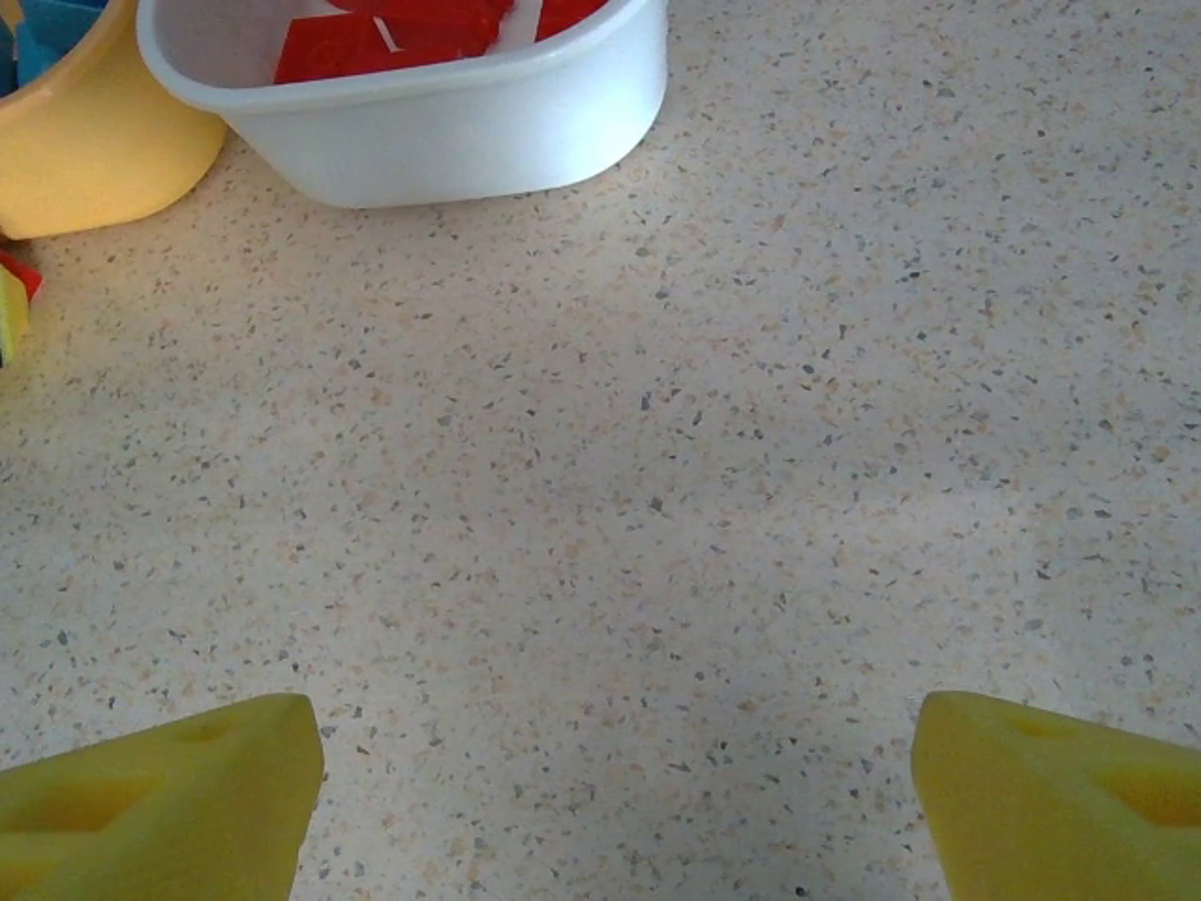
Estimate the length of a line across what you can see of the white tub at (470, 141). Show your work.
Physical size ≈ 13.9 cm
Edges: (188, 104), (661, 104)
Size in pixels = 661 − 188 = 473 px
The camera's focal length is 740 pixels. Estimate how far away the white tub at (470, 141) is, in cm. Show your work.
Depth = focal length × physical size ÷ size in pixels = 740 × 13.9 ÷ 473 = 21.7 cm
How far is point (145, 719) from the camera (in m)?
0.213
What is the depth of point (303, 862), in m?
0.192
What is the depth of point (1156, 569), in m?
0.178
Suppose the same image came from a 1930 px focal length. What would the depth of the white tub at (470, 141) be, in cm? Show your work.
Depth = focal length × physical size ÷ size in pixels = 1930 × 13.9 ÷ 473 = 56.7 cm
